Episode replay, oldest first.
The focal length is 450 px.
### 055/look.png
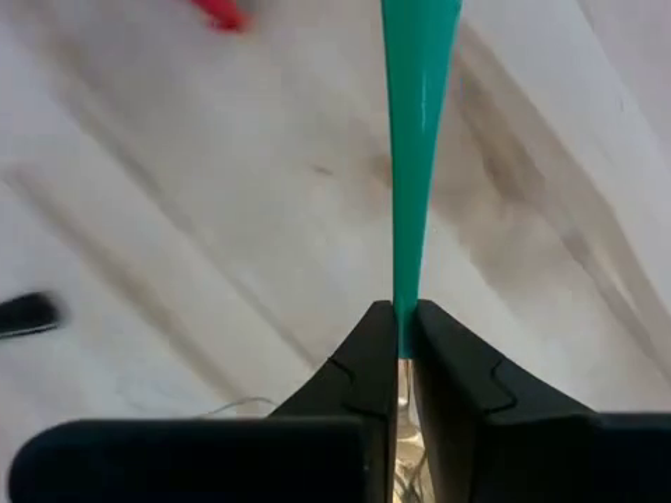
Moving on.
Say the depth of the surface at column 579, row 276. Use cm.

Depth: 18.9 centimeters.

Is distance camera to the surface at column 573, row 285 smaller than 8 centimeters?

no

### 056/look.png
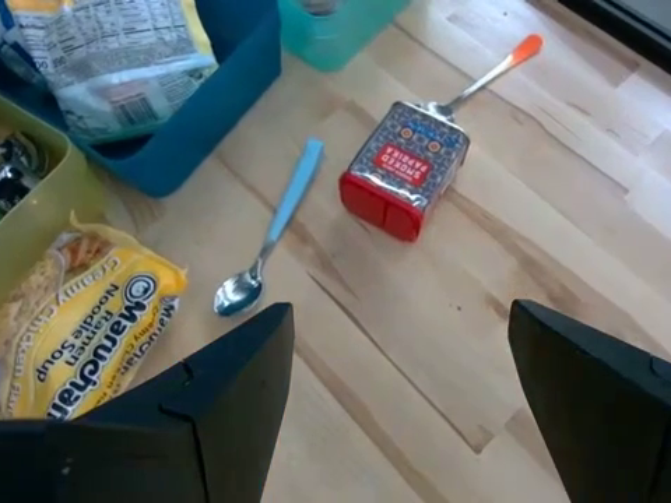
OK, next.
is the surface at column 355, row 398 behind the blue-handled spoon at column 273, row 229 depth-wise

no

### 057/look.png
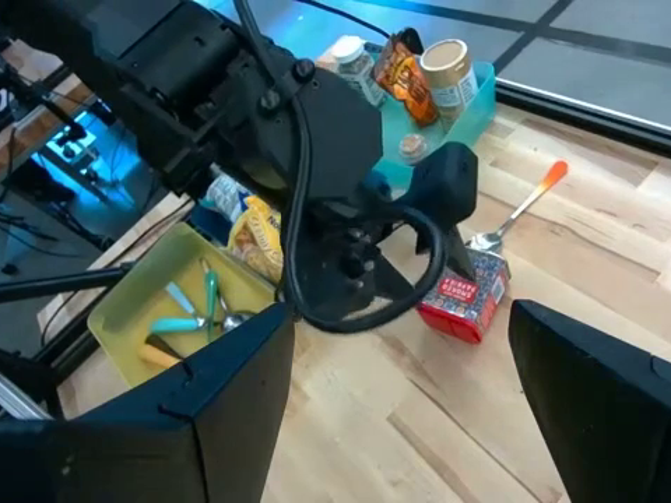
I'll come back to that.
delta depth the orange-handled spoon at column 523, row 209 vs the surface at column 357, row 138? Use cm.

The orange-handled spoon at column 523, row 209 is 27.1 centimeters farther back.

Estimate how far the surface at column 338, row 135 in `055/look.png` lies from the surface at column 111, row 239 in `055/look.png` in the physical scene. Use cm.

About 10.6 centimeters.

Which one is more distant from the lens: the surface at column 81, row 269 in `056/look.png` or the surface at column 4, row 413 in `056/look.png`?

That would be the surface at column 81, row 269 in `056/look.png`.

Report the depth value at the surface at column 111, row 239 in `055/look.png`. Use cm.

Estimated at 20.0 centimeters.

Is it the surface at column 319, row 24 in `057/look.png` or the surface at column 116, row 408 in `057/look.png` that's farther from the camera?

It's the surface at column 319, row 24 in `057/look.png`.

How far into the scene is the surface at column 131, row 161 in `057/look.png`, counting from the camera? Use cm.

I'd say 259.0 centimeters.

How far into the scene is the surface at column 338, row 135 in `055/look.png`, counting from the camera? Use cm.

18.0 centimeters, roughly.

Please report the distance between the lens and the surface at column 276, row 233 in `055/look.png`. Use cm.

The camera is 19.4 centimeters from the surface at column 276, row 233 in `055/look.png`.

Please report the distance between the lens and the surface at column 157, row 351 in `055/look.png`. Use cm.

I'd say 21.5 centimeters.

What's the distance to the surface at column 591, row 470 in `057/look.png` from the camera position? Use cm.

That's 7.7 centimeters.

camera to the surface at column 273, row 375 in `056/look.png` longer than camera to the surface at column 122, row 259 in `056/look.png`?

no

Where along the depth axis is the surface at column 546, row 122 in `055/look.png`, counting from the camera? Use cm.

It's about 17.1 centimeters away.

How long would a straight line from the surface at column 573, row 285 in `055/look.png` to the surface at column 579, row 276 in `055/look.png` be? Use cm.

roughly 0.4 centimeters

